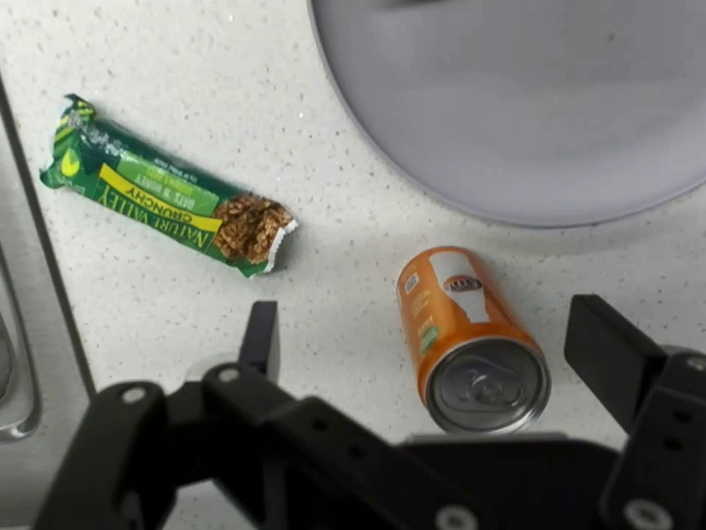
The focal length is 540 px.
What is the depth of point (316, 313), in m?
0.333
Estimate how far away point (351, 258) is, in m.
0.318
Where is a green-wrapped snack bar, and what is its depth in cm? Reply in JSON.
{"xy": [208, 214], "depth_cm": 28.4}
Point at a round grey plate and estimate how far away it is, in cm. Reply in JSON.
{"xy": [557, 109], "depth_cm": 28.0}
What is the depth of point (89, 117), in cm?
28.0
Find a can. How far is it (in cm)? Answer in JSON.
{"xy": [482, 372], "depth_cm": 23.0}
